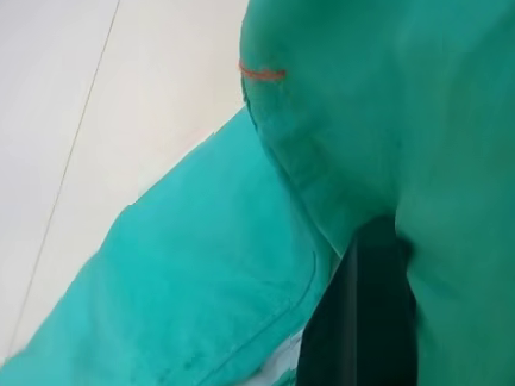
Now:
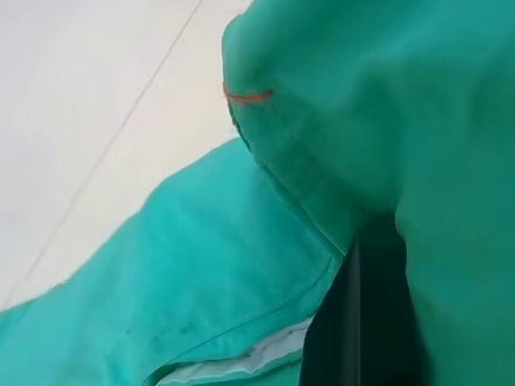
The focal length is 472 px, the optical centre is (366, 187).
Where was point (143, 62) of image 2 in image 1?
[65, 110]
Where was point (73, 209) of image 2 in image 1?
[31, 292]
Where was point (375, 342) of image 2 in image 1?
on the gripper
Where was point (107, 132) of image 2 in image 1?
[47, 198]
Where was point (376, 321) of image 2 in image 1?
on the gripper
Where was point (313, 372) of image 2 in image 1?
on the gripper
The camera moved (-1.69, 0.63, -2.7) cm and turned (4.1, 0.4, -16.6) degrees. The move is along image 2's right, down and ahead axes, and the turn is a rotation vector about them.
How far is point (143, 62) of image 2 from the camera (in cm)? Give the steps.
Match in image 1: (65, 110)
Lens distortion: small
With the camera's turn undone = (65, 110) rotated by (-4.1, -0.4, 16.6) degrees = (94, 62)
Shift in x = 94 - 143 = -49 px
Pixels from centre = 94 - 366 = -272 px
Depth = (focal length * move right - pixels from centre * move ahead) / shift = (472 * (-1.69) - (-272) * (-2.7)) / (-49) = (-797.68 - 734.4) / (-49) = -1532.08 / (-49) = 31.3 cm
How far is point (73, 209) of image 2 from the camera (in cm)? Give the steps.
Match in image 1: (31, 292)
Lens distortion: too large to triangulate
Estimated depth ≈ 24.4 cm
